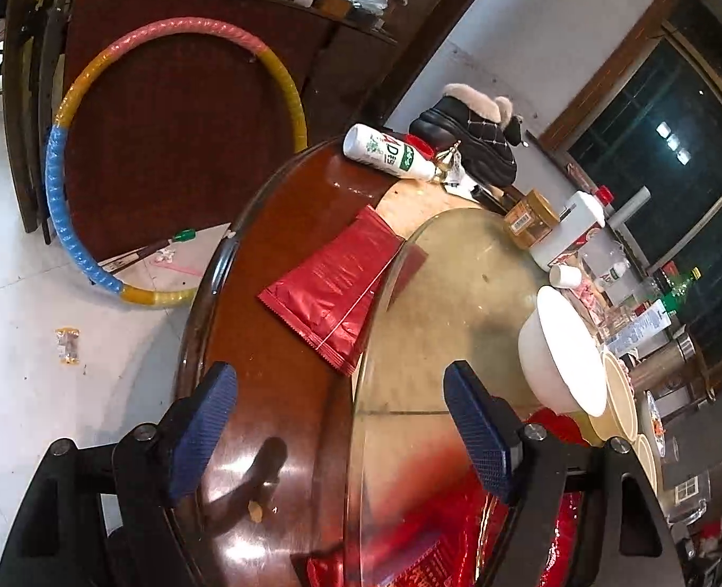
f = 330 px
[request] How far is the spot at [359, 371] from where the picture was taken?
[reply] ~23.2cm
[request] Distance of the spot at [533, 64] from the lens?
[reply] ~121.8cm
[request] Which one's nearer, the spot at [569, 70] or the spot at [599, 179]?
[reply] the spot at [569, 70]
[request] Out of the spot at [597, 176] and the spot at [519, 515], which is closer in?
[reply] the spot at [519, 515]
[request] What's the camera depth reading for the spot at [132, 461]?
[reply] ~5.6cm
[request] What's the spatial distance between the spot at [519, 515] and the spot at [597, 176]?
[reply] ~191.3cm
